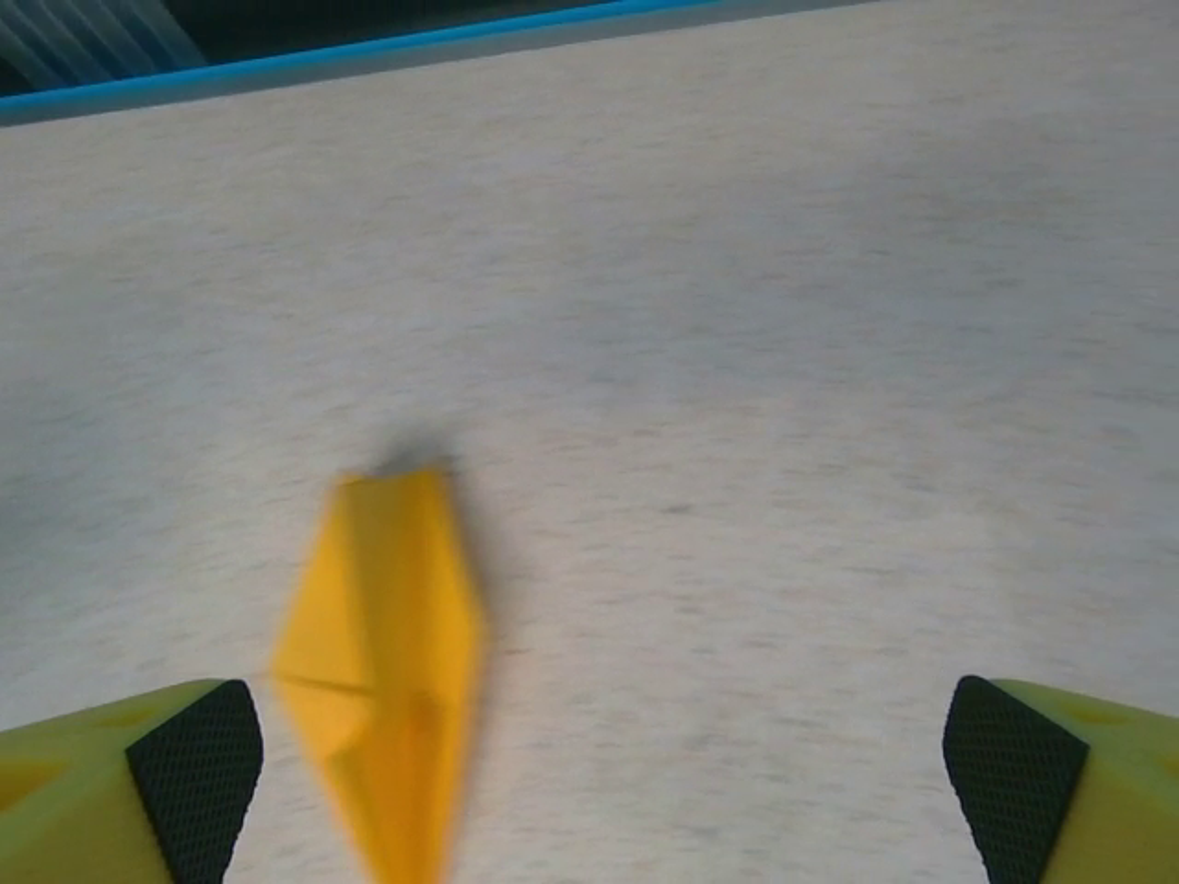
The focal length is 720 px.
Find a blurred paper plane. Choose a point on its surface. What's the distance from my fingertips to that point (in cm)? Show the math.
Where the fingertips would meet: at (602, 717), depth ~ 9.3 cm
Blurred paper plane: at (387, 645), depth ~ 29.8 cm
Ahead = object depth - fingertip depth = 29.8 - 9.3 = 20.5 cm
Right of the fingertips ~ -8.6 cm
Down from the fingertips ~ 4.7 cm
Total distance = sqrt(ahead**2 + right**2 + down**2) = sqrt(20.5**2 + (-8.6)**2 + 4.7**2) = 22.7 cm
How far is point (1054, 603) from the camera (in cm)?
28.2
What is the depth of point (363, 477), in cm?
34.9
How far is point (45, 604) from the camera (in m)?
0.354
